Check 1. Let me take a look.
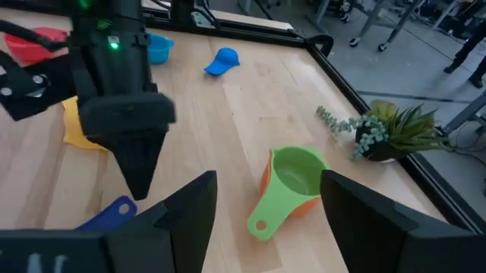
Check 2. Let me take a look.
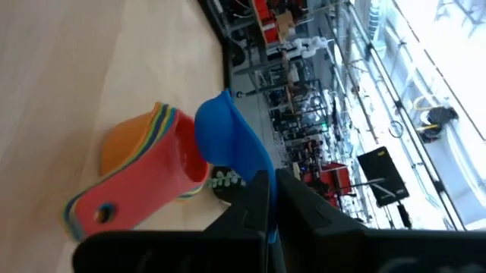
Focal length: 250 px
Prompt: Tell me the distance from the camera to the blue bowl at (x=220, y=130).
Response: I'd estimate 0.13 meters.

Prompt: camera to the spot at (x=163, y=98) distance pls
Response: Depth: 0.30 meters.

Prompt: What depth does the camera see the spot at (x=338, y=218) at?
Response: Its depth is about 0.06 meters.

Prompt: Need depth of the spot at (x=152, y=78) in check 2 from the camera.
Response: The depth is 0.29 meters.

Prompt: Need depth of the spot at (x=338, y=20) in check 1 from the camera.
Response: I'd estimate 3.82 meters.

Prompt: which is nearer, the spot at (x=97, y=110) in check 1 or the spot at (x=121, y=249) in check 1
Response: the spot at (x=121, y=249) in check 1

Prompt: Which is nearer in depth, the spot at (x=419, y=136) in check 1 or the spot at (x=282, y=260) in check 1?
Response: The spot at (x=282, y=260) in check 1 is nearer.

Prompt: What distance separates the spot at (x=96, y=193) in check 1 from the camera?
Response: Maybe 0.27 meters.

